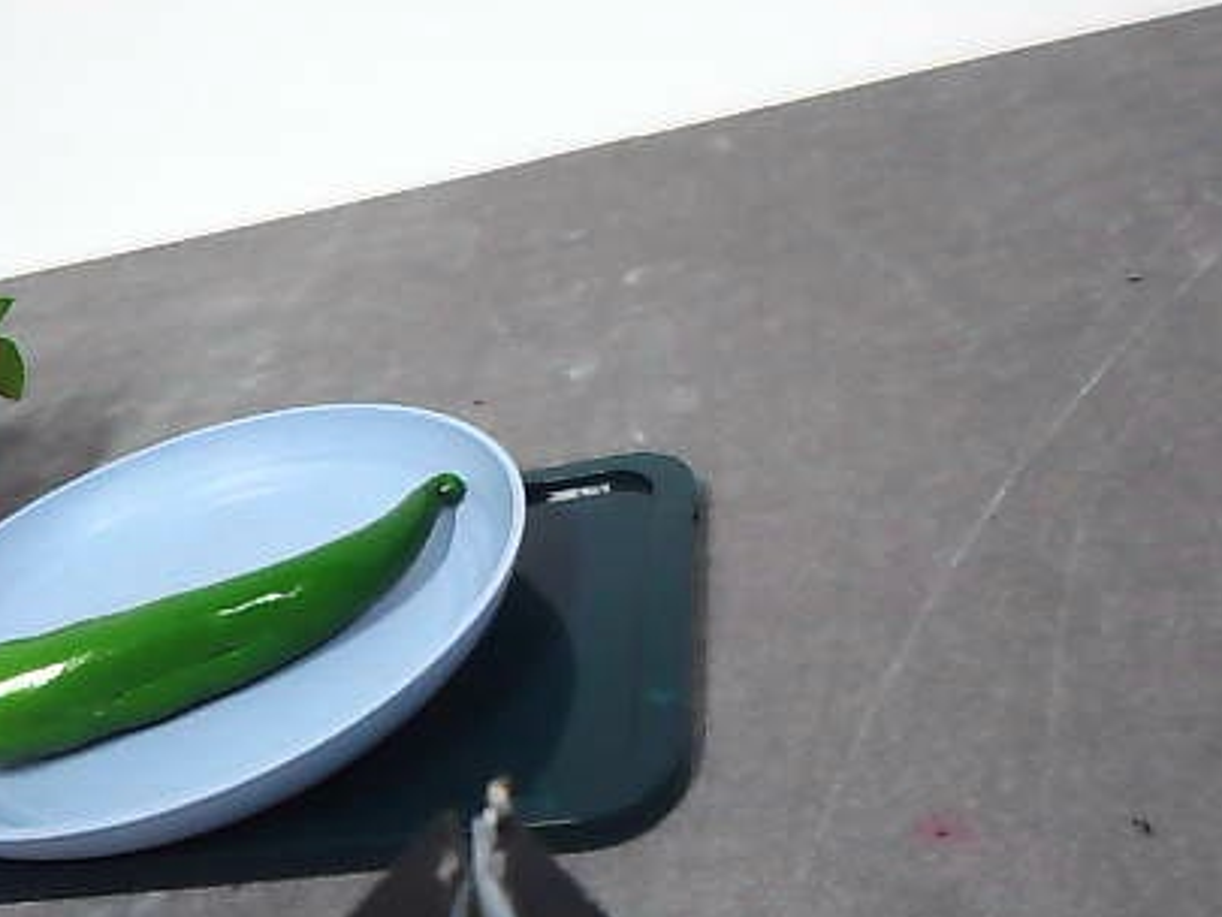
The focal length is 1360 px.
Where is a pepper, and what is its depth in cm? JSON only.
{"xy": [22, 698], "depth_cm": 34.7}
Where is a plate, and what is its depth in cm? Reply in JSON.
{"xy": [212, 502], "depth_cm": 44.6}
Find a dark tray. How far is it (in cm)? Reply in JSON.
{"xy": [574, 698], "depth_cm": 33.3}
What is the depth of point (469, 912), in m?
0.109
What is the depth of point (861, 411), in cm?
41.8
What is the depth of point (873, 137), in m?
0.611
